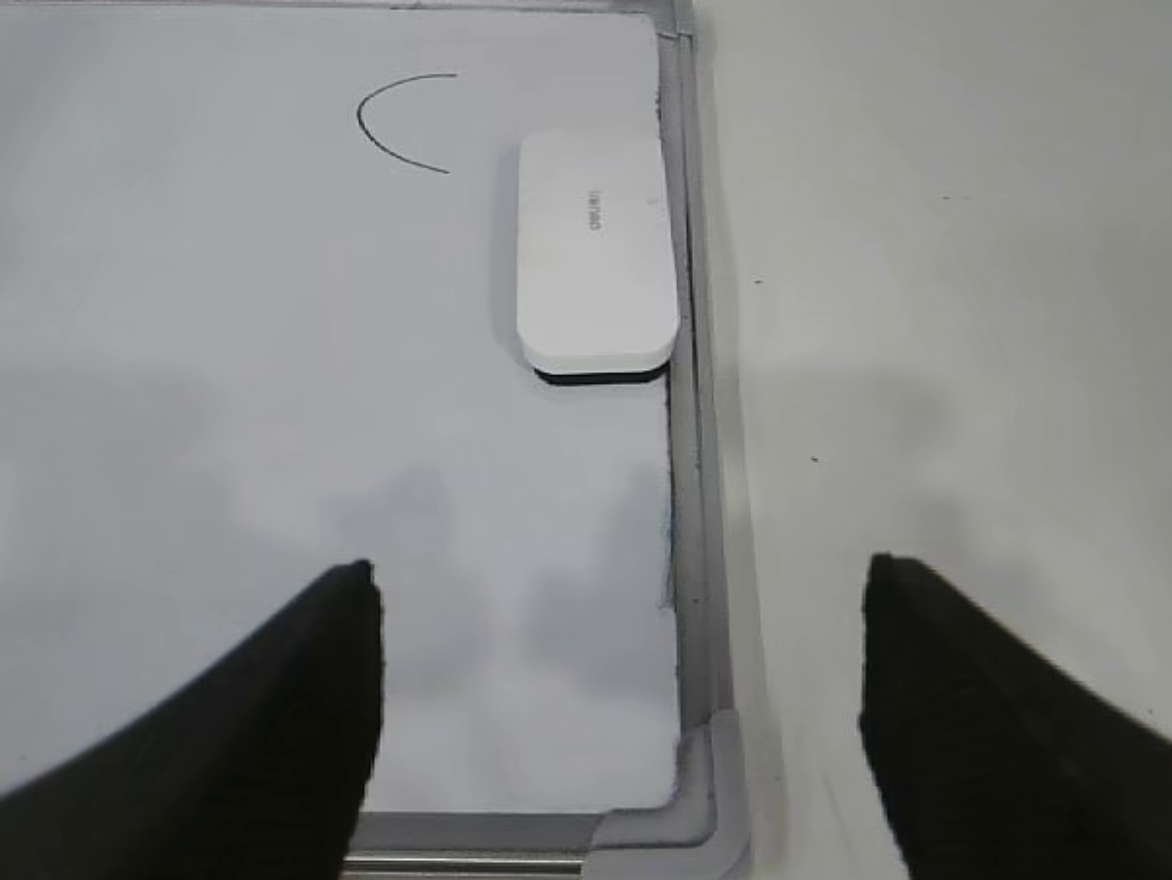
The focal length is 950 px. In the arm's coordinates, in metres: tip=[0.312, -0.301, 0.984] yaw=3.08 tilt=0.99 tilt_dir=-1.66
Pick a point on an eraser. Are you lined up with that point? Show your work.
Eraser: at (595, 250)
Spot straight below the gripper: (587, 845)
Gap right in the picture ≈ 0.002 m
Gap up in the picture ≈ 0.206 m
Picture right, in the arm's axes = (cos(yaw), sin(yaw)) = (cos(3.08), sin(3.08)) = (-0.998, 0.062)
Picture up, in the arm's axes = (-sin(yaw), cos(yaw)) = (-0.062, -0.998)
Move = gap right * picture right + gap up * picture up = 0.002 * (-0.998, 0.062) + 0.206 * (-0.062, -0.998) = (-0.015, -0.205) m
New position = tip + move = (0.312, -0.301) + (-0.015, -0.205) = (0.297, -0.506) m
Length of the move = sqrt((-0.015)^2 + (-0.205)^2) = 0.206 m
Lined up (within 0.02 m)? 0.206 >= 0.02, so no
